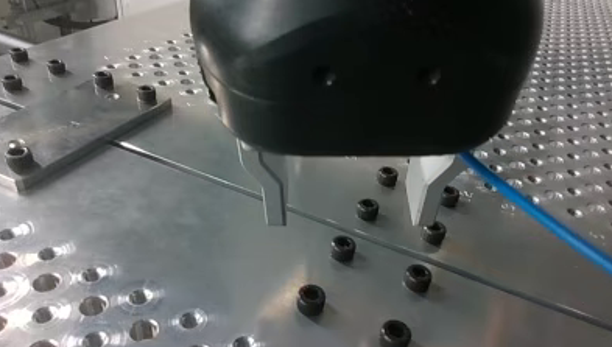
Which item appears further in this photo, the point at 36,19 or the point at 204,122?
the point at 36,19

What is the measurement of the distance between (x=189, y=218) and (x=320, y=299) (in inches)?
2.67

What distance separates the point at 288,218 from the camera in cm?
20.0

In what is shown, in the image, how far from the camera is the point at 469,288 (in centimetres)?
17.7

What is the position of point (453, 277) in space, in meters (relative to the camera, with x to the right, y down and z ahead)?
(0.057, 0.040, 0.181)

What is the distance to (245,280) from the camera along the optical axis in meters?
0.168

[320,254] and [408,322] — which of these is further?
[320,254]

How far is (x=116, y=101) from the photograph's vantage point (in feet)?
0.855

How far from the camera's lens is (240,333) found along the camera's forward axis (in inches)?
5.90

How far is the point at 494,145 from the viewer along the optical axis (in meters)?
0.274

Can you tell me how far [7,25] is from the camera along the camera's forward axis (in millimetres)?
1784

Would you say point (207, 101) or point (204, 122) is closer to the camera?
point (204, 122)

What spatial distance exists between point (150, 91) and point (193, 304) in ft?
0.474

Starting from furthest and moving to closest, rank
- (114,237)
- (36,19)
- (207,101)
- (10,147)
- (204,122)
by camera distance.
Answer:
(36,19)
(207,101)
(204,122)
(10,147)
(114,237)

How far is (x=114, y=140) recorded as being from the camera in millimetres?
235

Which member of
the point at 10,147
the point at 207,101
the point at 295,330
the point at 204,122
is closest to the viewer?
the point at 295,330

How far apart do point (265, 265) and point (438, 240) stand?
0.240 feet

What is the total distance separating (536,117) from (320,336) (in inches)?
9.29

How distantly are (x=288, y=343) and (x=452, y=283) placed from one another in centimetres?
6.9

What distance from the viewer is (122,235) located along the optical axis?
0.181m

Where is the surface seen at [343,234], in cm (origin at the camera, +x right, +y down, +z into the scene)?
(1.5, 2.5, 19.5)

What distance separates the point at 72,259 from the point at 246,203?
70 millimetres

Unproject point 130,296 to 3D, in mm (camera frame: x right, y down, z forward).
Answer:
(-59, 41, 158)
